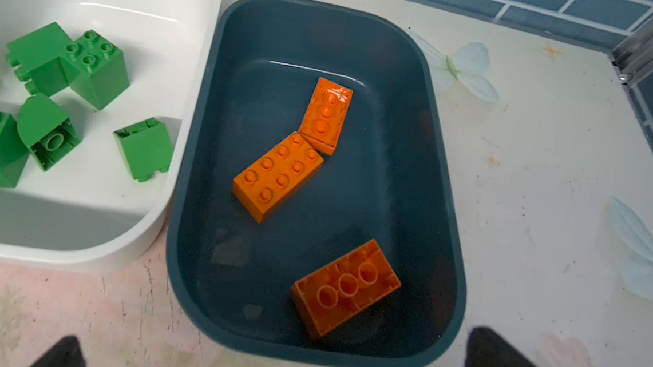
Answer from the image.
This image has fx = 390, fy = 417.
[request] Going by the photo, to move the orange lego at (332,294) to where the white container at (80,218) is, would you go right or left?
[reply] Left.
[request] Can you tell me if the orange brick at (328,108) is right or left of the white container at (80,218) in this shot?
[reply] Right.
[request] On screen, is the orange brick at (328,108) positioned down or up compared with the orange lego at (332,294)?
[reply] Up.
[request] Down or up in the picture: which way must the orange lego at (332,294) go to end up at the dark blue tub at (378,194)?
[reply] Up.
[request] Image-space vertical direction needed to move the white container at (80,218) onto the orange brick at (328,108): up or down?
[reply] Up.
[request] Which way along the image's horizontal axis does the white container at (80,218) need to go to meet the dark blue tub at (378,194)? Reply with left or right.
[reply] Right.
